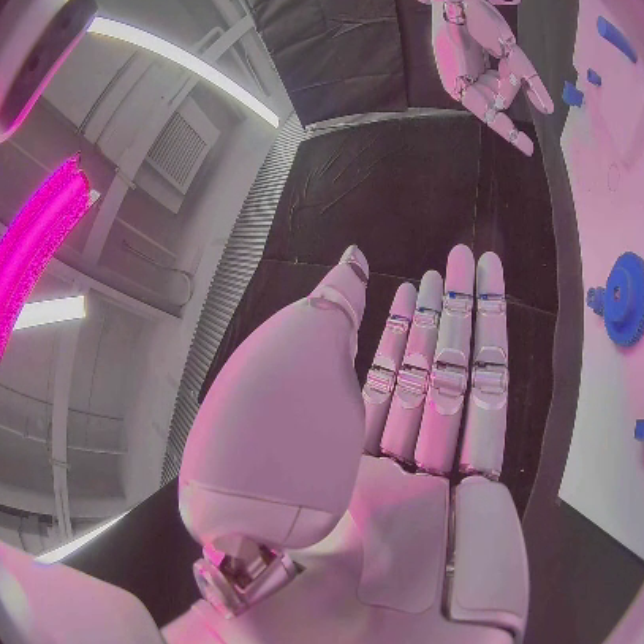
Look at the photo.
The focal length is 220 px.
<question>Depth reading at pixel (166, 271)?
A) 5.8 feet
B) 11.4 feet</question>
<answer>A</answer>
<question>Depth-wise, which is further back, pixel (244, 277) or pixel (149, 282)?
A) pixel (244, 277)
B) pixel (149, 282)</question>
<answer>B</answer>
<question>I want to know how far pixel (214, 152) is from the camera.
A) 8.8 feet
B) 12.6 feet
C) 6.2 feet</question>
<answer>C</answer>
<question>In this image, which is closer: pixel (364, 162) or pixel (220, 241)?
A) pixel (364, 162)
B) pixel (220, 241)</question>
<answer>A</answer>
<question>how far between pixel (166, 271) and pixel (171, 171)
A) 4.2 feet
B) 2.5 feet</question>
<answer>B</answer>
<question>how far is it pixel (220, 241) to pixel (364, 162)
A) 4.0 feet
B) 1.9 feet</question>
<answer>A</answer>
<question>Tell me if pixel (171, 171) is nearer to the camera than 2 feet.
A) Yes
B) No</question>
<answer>B</answer>
